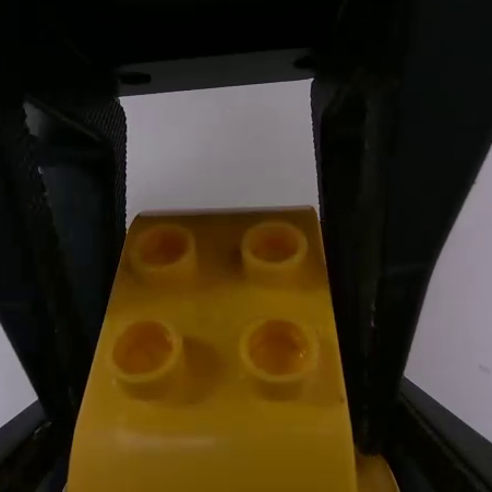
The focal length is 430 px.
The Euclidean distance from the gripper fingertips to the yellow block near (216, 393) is 44 mm.
